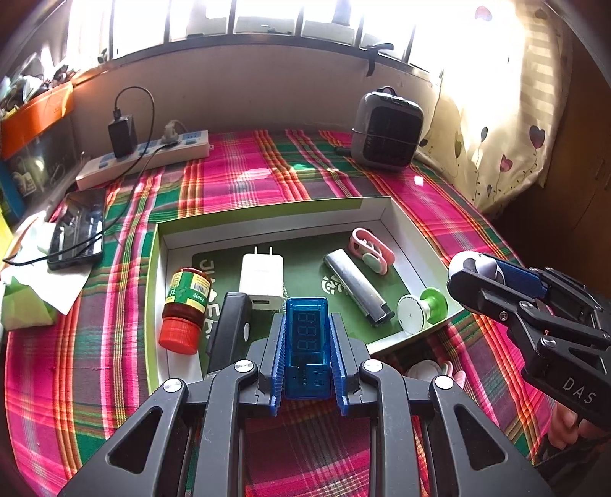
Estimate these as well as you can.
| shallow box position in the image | x=275, y=216 |
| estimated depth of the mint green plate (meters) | can't see any mint green plate |
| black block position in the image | x=231, y=325 |
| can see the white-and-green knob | yes |
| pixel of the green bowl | green bowl not found |
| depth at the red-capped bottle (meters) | 0.135 |
